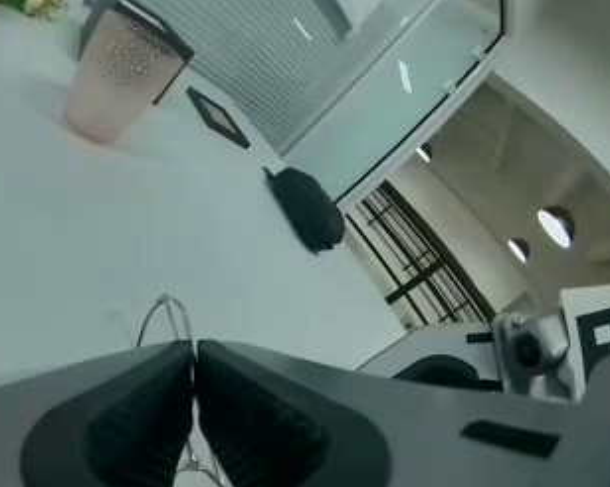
(1) What is the direct line distance between the pink cup at (x=119, y=80) and the spot at pixel (x=302, y=64)? A rough figure will do.
Solution: about 1.05 metres
(2) distance from camera to the spot at pixel (x=274, y=0)? A rough figure will do.
Solution: about 0.77 metres
(3) For this image, determine the depth of the spot at pixel (x=466, y=177). A rough figure will do.
Solution: about 4.87 metres
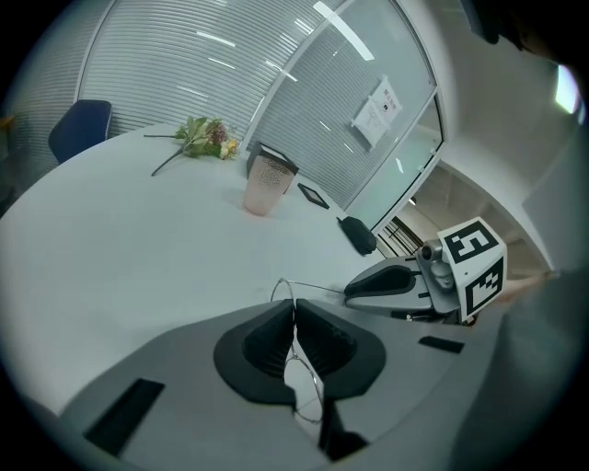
(4) What is the direct line distance between the spot at pixel (x=380, y=279) and the spot at pixel (x=308, y=235)? A rough figure will do.
Solution: about 0.18 metres
(5) distance from camera to the spot at pixel (x=380, y=279)? A rough figure will do.
Solution: about 0.18 metres
(6) For this image, determine the depth of the spot at pixel (x=242, y=281). A rough figure will do.
Solution: about 0.15 metres
